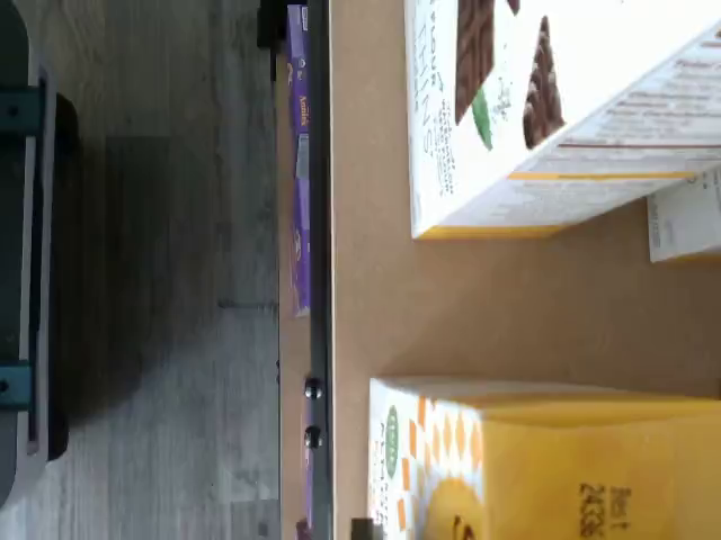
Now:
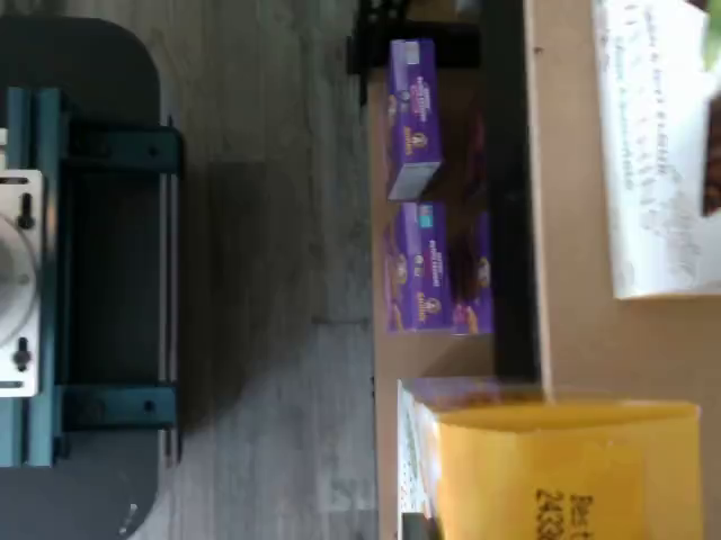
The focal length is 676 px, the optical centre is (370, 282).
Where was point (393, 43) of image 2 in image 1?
[289, 8]
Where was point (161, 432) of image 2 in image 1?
[22, 415]
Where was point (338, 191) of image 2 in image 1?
[247, 170]
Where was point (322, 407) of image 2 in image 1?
[227, 394]
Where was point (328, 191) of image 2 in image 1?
[236, 169]
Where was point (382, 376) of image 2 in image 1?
[287, 360]
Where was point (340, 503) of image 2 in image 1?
[244, 493]
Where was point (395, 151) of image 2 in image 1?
[293, 122]
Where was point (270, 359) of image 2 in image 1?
[172, 344]
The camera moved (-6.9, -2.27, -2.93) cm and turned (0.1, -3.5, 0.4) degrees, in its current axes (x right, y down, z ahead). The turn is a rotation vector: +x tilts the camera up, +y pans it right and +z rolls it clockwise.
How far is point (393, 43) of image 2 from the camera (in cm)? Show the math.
Same point in image 1: (289, 8)
Lens distortion: small
Corrected for the turn = (289, 8) rotated by (-0.1, 3.5, -0.4) degrees = (329, 11)
Parallax in x = 329 - 393 = -64 px
Pixels from centre = 329 - 370 = -41 px
Depth = (focal length * move right - pixels from centre * move ahead) / parallax = (676 * (-6.9) - (-41) * (-2.93)) / (-64) = (-4664.4 - 120.13) / (-64) = -4784.53 / (-64) = 74.8 cm
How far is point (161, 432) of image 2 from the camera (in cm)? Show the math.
Same point in image 1: (22, 415)
Lens distortion: small
Corrected for the turn = (22, 415) rotated by (-0.1, 3.5, -0.4) degrees = (74, 415)
Parallax in x = 74 - 161 = -87 px
Pixels from centre = 74 - 370 = -296 px
Depth = (focal length * move right - pixels from centre * move ahead) / parallax = (676 * (-6.9) - (-296) * (-2.93)) / (-87) = (-4664.4 - 867.28) / (-87) = -5531.68 / (-87) = 63.6 cm
